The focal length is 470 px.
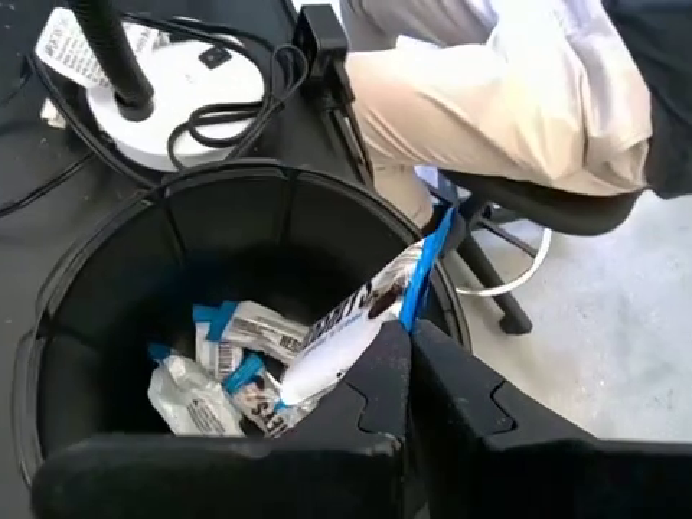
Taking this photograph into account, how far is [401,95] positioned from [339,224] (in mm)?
360

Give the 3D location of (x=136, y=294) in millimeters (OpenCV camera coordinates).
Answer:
(-103, 17, 228)

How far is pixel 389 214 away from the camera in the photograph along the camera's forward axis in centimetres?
22.9

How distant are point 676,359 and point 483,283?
645 mm

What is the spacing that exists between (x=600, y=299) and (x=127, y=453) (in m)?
1.456

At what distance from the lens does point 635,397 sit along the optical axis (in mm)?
1205

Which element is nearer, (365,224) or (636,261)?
(365,224)

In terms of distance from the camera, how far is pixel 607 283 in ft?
4.330

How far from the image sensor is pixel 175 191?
20.5 centimetres

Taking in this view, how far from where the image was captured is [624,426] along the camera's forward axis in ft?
3.830

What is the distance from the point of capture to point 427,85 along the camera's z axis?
0.555 metres

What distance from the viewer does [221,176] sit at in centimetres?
21.1

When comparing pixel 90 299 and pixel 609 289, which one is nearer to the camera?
pixel 90 299

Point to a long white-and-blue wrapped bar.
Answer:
(358, 325)

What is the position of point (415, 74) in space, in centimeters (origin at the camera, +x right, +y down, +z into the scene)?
(8.3, -22.0, 55.4)

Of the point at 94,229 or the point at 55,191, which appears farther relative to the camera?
the point at 55,191

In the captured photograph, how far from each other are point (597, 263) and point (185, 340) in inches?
52.58

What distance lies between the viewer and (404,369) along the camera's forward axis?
0.078m
